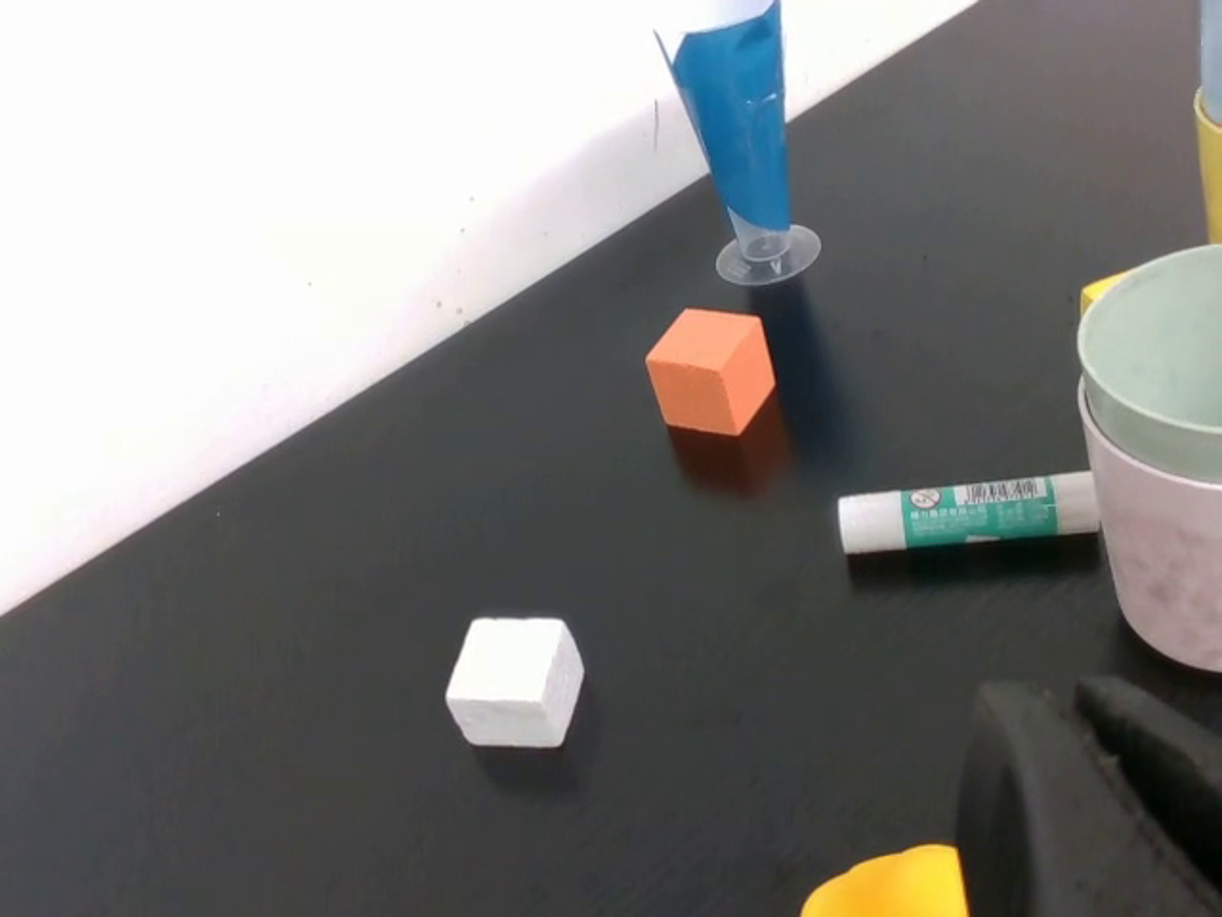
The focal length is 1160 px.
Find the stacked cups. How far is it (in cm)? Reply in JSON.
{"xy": [1169, 447], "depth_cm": 28.4}
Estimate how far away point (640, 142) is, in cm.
66.3
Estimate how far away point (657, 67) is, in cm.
64.9
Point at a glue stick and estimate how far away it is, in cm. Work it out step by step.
Location: (970, 511)
Endpoints: (965, 485), (970, 542)
Apparent size = √((970 − 965)² + (542 − 485)²) = 57 px
Real size ≈ 1.9 cm
Distance = focal length × real size / apparent size = 1160 × 1.9 / 57 = 38.7 cm
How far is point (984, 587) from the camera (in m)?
0.392
